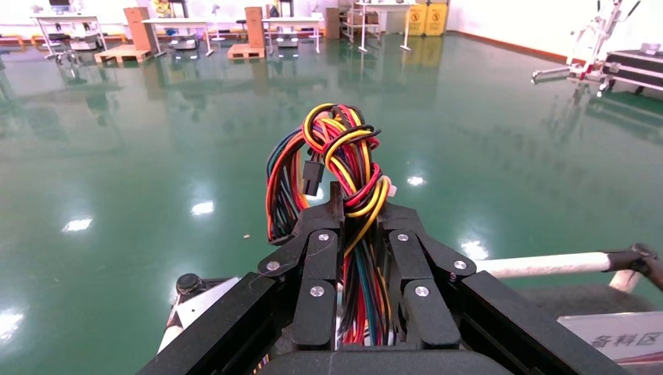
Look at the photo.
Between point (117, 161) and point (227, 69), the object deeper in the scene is point (227, 69).
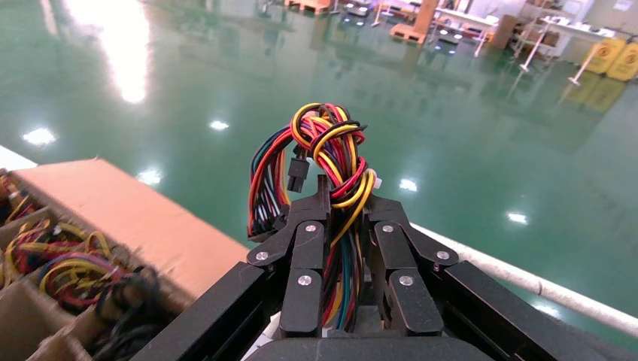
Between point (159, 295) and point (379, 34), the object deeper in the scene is point (379, 34).
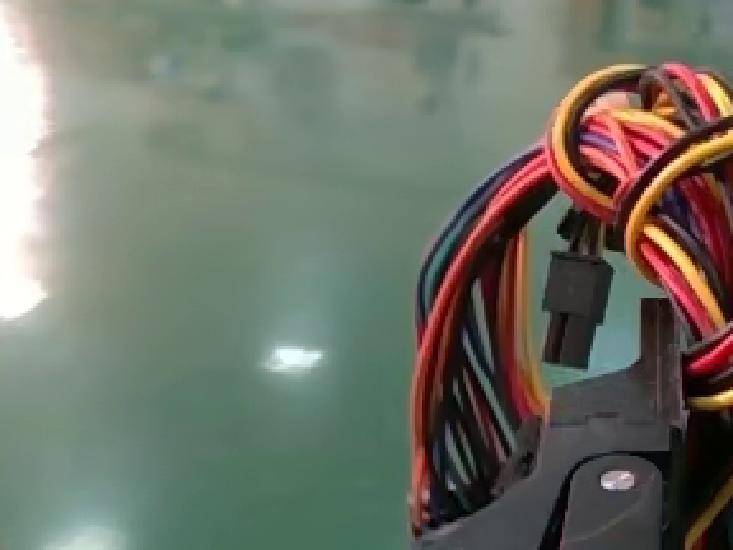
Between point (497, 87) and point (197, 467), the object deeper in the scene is point (497, 87).
